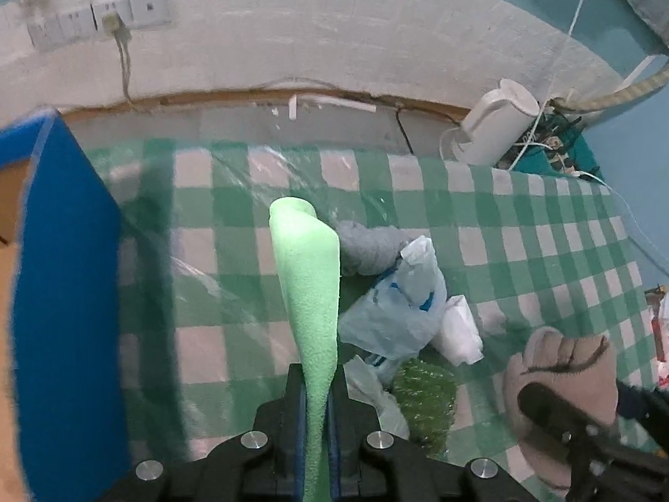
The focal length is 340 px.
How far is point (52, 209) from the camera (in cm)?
12.4
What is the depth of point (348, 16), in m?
0.550
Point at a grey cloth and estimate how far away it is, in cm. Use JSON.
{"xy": [367, 251], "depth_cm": 22.4}
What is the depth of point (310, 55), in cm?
65.1
